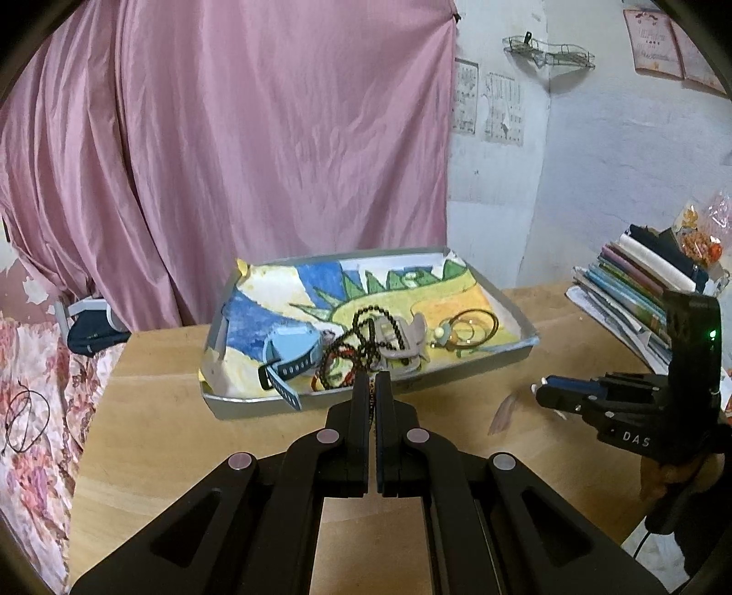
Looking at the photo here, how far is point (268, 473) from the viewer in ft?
0.215

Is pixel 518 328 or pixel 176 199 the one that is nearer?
pixel 518 328

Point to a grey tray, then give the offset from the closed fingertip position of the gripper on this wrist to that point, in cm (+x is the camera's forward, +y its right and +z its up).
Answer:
(256,405), offset (8.5, -9.4, -4.8)

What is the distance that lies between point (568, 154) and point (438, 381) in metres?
1.069

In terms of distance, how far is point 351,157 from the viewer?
0.711 metres

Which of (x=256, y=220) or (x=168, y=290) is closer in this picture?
(x=168, y=290)

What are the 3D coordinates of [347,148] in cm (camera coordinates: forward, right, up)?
(69.4, -5.7, 44.8)

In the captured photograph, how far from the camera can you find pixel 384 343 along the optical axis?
0.264m

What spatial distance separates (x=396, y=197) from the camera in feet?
2.690

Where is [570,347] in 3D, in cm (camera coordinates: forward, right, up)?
(31.0, 28.0, -5.3)

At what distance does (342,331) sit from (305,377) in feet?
0.259

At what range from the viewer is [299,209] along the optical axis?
0.776 m

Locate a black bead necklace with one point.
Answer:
(368,324)

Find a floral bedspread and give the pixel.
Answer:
(32, 412)

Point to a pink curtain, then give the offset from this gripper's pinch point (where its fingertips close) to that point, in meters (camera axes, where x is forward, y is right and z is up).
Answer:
(229, 137), offset (0.483, -0.388, 0.514)

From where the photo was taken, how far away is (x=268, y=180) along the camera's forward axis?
710 millimetres

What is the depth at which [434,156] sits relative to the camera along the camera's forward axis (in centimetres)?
74.4

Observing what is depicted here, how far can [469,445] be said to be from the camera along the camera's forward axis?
0.698 ft

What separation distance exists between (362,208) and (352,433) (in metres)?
0.793

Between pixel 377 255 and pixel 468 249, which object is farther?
pixel 468 249

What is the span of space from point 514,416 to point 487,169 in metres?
0.938

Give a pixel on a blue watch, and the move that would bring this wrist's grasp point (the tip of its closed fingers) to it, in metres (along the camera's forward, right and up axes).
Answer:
(293, 348), offset (0.131, -0.071, -0.004)
